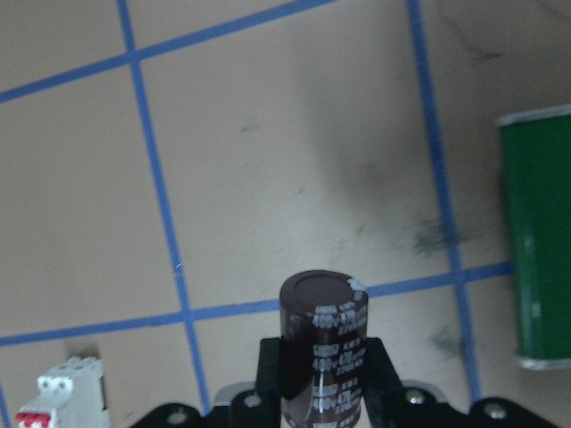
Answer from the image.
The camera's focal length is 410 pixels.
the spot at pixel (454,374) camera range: 13.5 inches
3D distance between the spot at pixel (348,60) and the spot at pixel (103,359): 14.3 inches
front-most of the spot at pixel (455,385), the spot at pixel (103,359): the spot at pixel (455,385)
